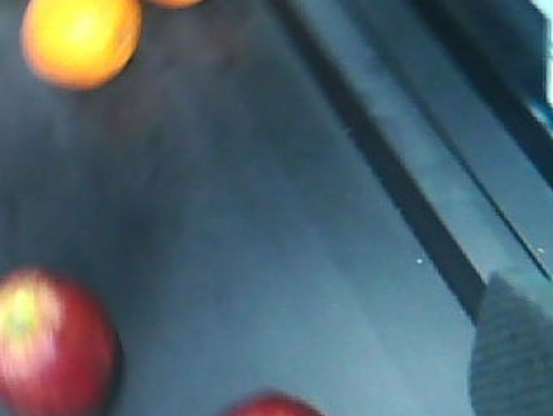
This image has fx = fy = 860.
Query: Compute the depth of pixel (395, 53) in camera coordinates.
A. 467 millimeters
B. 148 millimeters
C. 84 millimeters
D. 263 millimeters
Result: A
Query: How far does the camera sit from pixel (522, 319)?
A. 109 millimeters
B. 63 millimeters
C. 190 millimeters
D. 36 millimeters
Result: A
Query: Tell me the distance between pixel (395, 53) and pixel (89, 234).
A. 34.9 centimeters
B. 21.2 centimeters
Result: B
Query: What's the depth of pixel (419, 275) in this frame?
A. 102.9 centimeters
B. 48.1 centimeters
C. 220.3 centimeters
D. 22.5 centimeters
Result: B
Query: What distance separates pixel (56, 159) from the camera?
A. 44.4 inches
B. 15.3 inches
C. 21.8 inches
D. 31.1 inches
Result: C
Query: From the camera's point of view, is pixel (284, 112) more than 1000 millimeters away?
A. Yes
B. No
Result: B
